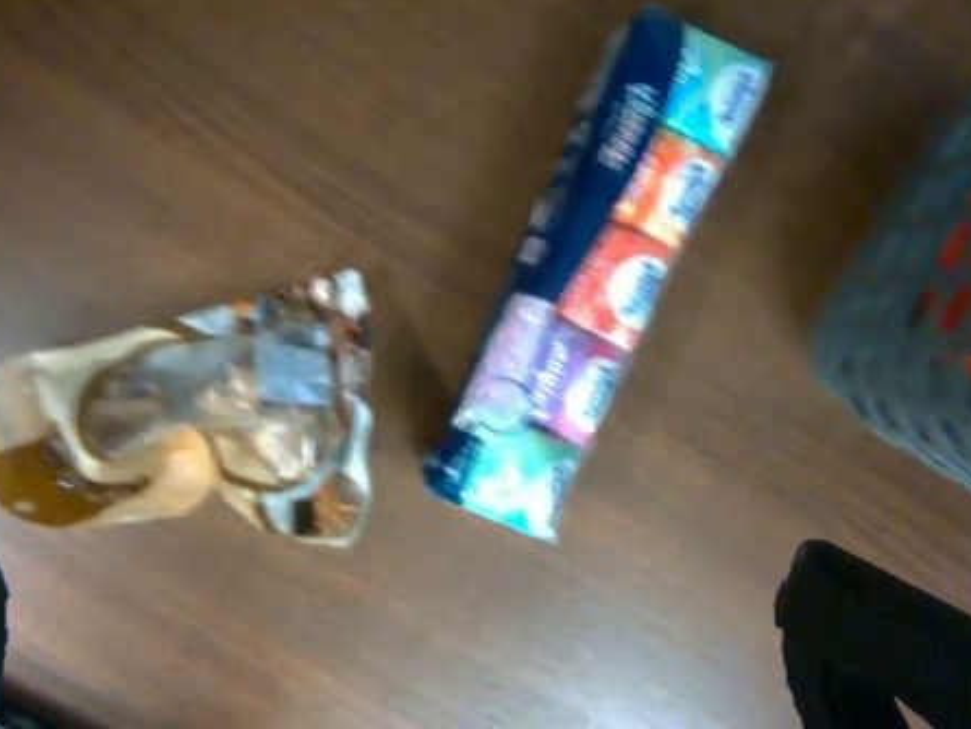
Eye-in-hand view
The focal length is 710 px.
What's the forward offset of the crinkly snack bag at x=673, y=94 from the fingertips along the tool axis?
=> 29.3 centimetres
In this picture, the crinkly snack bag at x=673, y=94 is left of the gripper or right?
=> right
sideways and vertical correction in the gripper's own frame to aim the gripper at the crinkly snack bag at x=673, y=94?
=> 12.1 centimetres right; 2.7 centimetres up
